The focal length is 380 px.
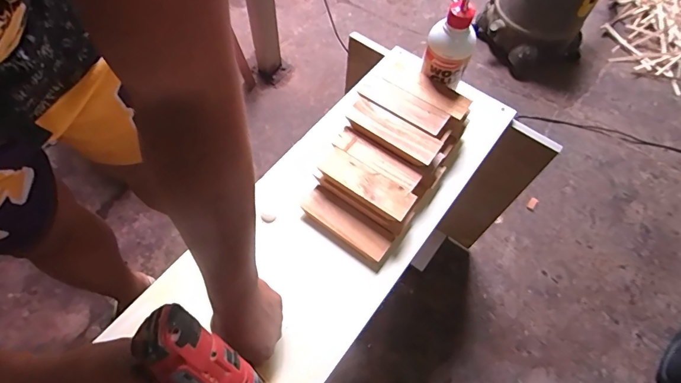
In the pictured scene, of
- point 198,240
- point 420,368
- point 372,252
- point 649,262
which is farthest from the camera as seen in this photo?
point 649,262

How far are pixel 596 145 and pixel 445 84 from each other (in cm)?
93.2

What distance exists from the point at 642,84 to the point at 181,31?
166.0cm

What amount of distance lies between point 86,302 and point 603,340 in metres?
1.365

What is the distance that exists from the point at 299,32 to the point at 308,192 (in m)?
1.188

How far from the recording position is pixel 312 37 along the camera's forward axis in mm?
1534

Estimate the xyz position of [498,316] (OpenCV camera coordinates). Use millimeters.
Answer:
(422, 332, 1025)

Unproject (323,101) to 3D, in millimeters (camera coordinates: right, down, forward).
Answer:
(-62, -320, 1363)

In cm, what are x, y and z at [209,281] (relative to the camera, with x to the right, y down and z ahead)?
(-13.2, 9.1, 38.6)

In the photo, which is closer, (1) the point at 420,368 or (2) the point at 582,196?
(1) the point at 420,368

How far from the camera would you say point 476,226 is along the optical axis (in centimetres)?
102.0

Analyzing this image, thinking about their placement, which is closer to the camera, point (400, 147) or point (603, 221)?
point (400, 147)

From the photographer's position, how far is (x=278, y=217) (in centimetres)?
58.2

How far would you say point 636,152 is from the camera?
1246 millimetres

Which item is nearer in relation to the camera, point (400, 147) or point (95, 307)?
point (400, 147)

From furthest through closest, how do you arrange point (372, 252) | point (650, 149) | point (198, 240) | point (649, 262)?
1. point (650, 149)
2. point (649, 262)
3. point (372, 252)
4. point (198, 240)

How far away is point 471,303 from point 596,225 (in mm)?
460

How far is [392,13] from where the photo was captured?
1585 mm

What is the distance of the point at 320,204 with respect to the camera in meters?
0.574

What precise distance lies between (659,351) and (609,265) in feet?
0.757

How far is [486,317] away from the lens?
40.26 inches

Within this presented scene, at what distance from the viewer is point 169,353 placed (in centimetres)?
29.8

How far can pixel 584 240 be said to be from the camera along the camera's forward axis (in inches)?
43.95
